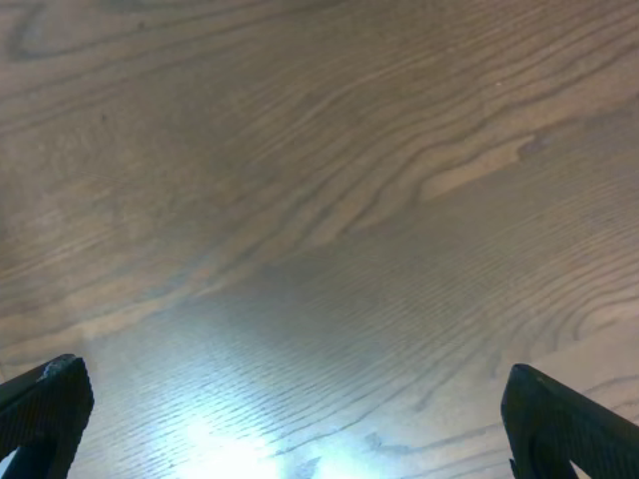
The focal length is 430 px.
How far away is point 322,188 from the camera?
15.24 inches

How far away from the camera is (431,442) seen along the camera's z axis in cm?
41.2

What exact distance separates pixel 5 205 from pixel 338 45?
0.324m

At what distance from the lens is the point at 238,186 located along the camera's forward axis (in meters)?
0.378

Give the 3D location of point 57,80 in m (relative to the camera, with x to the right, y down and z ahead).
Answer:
(-0.226, -0.138, 0.356)

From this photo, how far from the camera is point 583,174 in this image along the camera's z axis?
0.415m

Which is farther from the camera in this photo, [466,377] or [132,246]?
[466,377]

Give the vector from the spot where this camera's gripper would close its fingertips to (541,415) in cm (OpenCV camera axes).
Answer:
(4.8, -0.2, -1.2)

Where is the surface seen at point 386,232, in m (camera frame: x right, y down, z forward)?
(0.060, -0.007, 0.396)

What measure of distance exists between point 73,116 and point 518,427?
397mm

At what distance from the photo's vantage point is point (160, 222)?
37.2 centimetres

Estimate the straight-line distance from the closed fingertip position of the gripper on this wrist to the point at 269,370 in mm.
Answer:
310

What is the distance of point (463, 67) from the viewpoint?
0.396 metres

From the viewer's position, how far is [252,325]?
1.267 feet

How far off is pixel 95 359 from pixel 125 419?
6.1 centimetres

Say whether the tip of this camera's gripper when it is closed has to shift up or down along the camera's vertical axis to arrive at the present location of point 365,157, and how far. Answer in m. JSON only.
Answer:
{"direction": "up", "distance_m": 0.108}

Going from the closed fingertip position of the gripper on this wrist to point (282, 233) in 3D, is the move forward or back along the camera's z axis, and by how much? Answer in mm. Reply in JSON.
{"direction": "forward", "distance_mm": 290}

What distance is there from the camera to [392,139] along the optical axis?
1.286 feet

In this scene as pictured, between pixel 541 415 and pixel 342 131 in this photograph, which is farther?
pixel 342 131

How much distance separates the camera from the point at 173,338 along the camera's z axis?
0.379 meters

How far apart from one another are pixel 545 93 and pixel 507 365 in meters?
0.253

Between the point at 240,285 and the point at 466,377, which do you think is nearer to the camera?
the point at 240,285

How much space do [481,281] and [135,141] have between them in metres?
0.336

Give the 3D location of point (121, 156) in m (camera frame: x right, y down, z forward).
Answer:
(-0.173, -0.073, 0.365)

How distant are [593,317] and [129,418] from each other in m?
0.440
